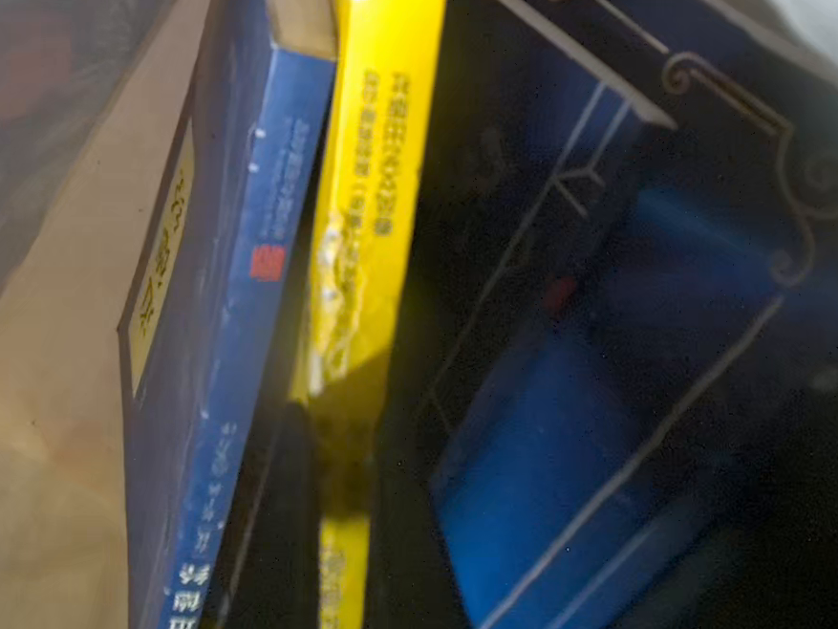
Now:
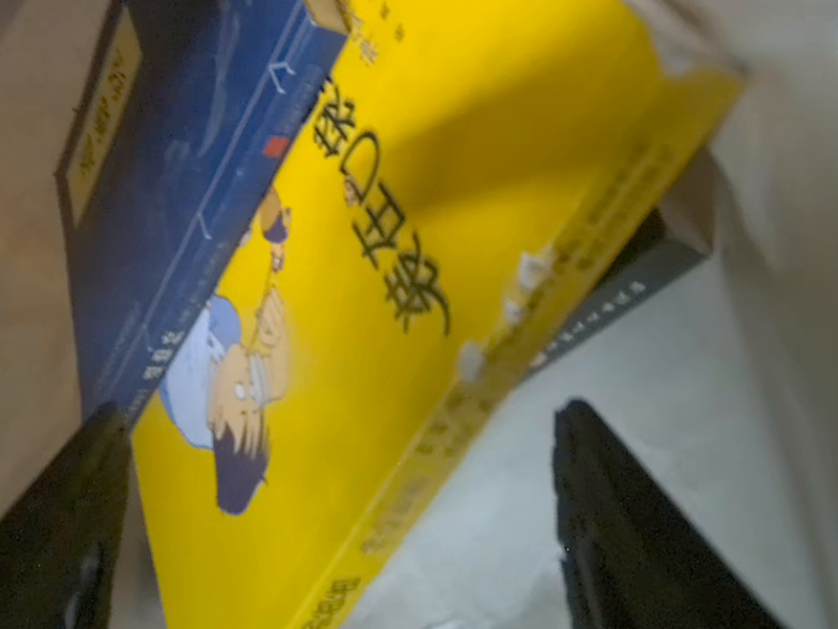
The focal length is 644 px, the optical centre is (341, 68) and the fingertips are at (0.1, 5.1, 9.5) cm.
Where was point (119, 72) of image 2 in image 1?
[180, 196]
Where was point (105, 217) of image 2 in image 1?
[157, 386]
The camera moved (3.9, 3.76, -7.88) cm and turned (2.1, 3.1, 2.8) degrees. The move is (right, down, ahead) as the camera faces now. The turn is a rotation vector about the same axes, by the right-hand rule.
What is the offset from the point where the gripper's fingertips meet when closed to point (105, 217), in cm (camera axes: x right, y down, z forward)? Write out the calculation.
In image 1: (157, 386)
Lens distortion: small
With the camera's turn undone = (157, 386) rotated by (-2.1, -3.1, -2.8) degrees = (132, 431)
Parallax in y = 431 - 217 = 214 px
Pixels from centre = 431 - 68 = 363 px
Depth = (focal length * move down - pixels from centre * move ahead) / parallax = (644 * 3.76 - 363 * (-7.88)) / 214 = (2421.44 - (-2860.44)) / 214 = 5281.88 / 214 = 24.7 cm
Right of the camera ~ -9.1 cm
Down from the camera ~ 5.3 cm
From the fingertips = (right, down, depth) - fingertips = (-9.1, 5.3, 24.7) - (0.1, 5.1, 9.5) = (-9.2, 0.2, 15.2) cm
If I closed now, would that point be between the fingertips? no
